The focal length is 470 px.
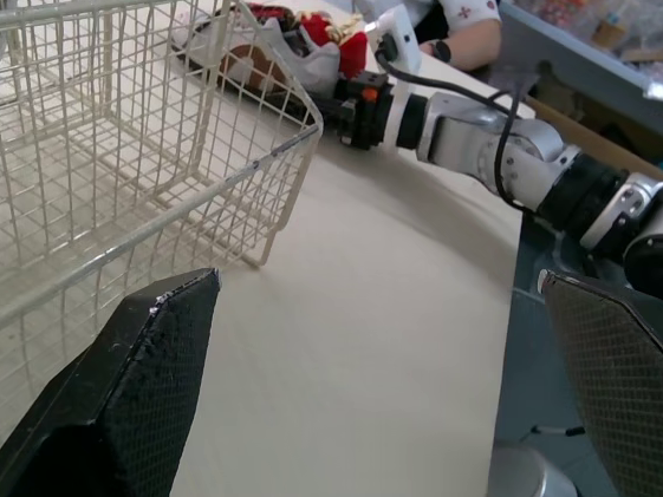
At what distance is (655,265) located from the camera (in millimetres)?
300

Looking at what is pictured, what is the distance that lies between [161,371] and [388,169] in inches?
14.88

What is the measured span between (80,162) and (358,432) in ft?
0.78

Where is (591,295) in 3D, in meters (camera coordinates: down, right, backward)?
(0.008, 0.047, -0.082)

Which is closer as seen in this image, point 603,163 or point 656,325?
point 656,325

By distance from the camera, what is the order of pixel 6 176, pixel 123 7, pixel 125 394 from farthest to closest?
pixel 6 176
pixel 123 7
pixel 125 394

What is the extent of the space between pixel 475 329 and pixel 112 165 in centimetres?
27.0

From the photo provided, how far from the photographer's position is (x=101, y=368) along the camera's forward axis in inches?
2.48

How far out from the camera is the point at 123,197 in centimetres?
29.6

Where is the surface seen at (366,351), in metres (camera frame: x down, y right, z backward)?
(0.061, 0.021, -0.279)

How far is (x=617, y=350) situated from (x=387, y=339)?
221 mm

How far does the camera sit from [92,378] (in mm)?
62

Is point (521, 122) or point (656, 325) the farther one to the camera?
point (521, 122)

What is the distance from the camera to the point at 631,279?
1.044 feet

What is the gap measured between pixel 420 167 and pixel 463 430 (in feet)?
0.86

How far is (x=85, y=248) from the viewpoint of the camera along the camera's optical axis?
0.26m

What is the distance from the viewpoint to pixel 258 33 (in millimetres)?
219

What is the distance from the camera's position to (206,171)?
340 mm

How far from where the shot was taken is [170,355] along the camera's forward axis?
0.07 m

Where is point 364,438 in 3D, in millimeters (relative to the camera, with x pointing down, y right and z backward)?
(98, 17, -239)

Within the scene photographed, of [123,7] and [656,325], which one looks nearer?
[656,325]

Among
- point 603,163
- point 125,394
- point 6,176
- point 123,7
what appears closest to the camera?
point 125,394
